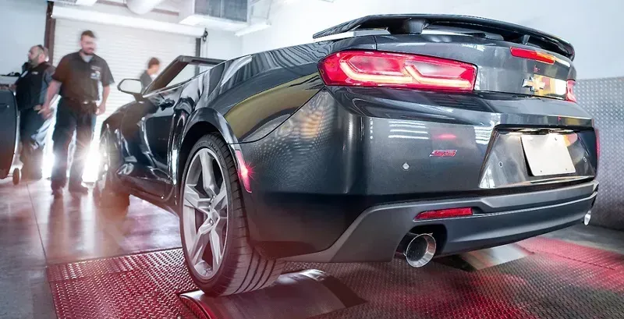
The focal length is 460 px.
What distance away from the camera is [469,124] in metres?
1.39

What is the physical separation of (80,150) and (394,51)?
4673 mm

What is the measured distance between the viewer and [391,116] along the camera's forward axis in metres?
1.31

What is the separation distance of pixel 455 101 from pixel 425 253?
48 cm

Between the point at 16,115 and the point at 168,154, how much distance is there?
125 inches

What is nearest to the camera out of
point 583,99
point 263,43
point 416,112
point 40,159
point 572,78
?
point 416,112

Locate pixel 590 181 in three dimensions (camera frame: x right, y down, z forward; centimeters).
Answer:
(119, 9, 194)

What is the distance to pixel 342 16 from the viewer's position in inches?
308

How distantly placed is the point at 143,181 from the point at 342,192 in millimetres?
1958

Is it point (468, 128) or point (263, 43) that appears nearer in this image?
point (468, 128)

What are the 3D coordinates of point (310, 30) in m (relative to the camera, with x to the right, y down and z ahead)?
(-0.02, -2.50, 8.85)

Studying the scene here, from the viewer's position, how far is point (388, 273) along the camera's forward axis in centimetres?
239

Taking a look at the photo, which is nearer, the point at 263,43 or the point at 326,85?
the point at 326,85

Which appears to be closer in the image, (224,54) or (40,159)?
(40,159)

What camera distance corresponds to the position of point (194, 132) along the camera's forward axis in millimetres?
2090

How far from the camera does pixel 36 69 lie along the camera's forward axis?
6246 millimetres

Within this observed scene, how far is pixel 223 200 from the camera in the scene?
1788 millimetres

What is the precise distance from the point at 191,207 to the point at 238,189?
52 cm

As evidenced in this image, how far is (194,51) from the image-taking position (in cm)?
1216

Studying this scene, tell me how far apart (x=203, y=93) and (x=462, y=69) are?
115cm

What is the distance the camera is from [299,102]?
1.44 metres

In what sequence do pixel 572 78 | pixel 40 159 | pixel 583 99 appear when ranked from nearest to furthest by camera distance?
pixel 572 78 → pixel 583 99 → pixel 40 159

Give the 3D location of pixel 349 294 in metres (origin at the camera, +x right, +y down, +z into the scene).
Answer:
(0.17, 0.60, 2.04)
